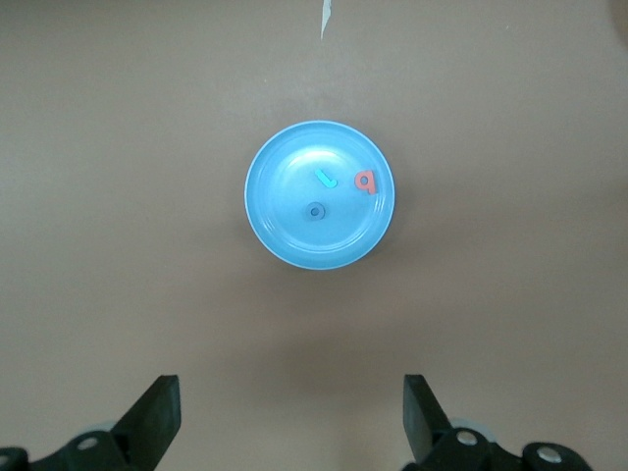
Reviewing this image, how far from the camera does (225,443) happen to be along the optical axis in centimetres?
63.2

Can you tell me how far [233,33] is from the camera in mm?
477

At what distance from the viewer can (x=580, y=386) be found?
58.7cm

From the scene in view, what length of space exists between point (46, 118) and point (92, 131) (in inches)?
2.50

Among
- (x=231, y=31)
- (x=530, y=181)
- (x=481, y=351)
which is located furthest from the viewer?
(x=481, y=351)

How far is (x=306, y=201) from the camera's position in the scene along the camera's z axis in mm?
522

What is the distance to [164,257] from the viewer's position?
554mm

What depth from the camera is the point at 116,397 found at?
616mm

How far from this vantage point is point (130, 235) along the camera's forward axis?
0.546 metres

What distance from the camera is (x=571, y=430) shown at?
1.988 ft

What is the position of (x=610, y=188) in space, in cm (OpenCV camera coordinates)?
(39.9, -6.9, 51.2)

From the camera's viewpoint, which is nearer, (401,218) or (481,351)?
(401,218)

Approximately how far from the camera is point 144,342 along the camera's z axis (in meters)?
0.590

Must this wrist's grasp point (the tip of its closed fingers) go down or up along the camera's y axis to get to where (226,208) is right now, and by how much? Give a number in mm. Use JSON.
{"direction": "up", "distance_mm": 106}

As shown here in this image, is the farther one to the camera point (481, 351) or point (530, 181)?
point (481, 351)

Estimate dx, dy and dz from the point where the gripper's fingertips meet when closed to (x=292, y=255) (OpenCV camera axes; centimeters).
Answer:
(-2.3, -4.0, 36.5)

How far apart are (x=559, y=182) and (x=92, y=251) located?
0.667 m

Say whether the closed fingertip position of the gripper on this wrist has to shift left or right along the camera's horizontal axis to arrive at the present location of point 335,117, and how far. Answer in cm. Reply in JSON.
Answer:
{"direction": "right", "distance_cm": 3.4}

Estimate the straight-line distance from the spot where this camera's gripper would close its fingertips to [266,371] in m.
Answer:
0.461

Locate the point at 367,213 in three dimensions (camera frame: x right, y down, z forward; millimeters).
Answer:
(69, -36, 520)

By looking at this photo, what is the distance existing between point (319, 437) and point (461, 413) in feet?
0.765

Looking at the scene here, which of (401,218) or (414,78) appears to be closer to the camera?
(414,78)

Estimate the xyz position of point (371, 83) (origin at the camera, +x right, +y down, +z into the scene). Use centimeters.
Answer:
(7.0, -20.1, 48.8)

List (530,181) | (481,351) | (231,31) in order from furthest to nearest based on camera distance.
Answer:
(481,351) → (530,181) → (231,31)

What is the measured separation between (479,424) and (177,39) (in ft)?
2.344

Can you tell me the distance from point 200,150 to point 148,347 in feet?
1.044

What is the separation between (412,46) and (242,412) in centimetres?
59.5
